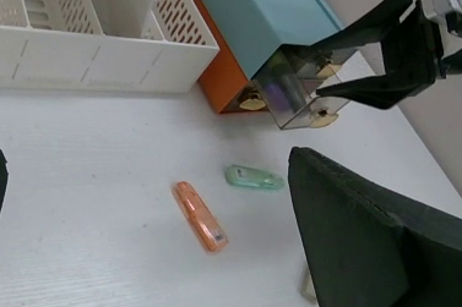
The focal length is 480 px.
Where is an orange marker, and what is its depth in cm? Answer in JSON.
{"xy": [201, 220], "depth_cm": 51.7}
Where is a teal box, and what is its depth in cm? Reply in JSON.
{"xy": [264, 4], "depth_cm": 59.5}
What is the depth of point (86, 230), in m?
0.460
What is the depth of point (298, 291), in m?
0.532
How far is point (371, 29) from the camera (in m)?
0.480
